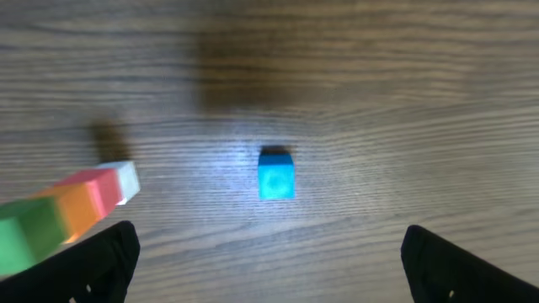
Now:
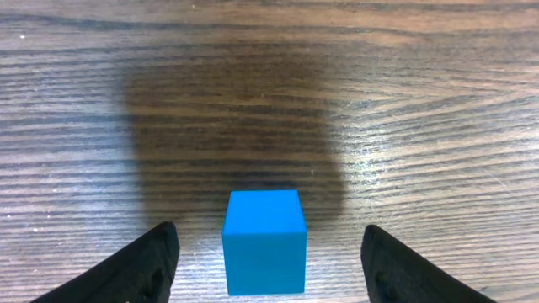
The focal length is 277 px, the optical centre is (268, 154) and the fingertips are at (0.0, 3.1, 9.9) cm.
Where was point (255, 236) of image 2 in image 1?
[272, 167]
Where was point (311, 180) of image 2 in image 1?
[298, 149]
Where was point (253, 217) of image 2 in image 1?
[271, 161]
